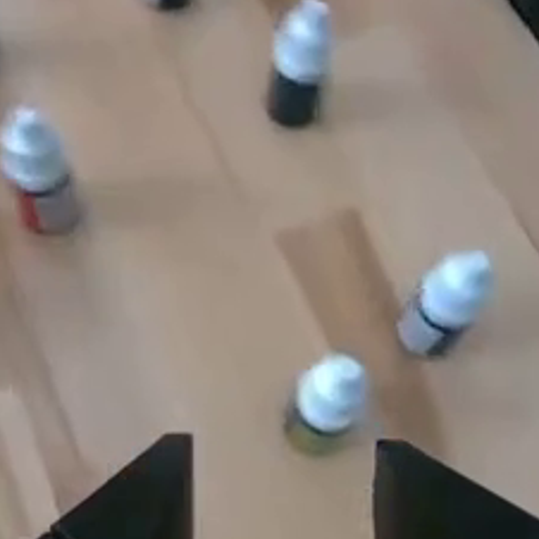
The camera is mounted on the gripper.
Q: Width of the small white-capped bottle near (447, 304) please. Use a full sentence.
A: Side to side, the width of the small white-capped bottle near (447, 304) is about 1.8 cm.
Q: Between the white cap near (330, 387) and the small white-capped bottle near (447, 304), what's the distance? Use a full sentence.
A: From the white cap near (330, 387) to the small white-capped bottle near (447, 304) it is 4.5 cm.
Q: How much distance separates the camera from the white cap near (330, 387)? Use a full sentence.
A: Seen from the camera, the white cap near (330, 387) lies at a depth of 19.3 cm.
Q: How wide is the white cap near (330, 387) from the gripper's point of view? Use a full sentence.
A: A gripper closing on the white cap near (330, 387) needs an opening of about 1.8 cm.
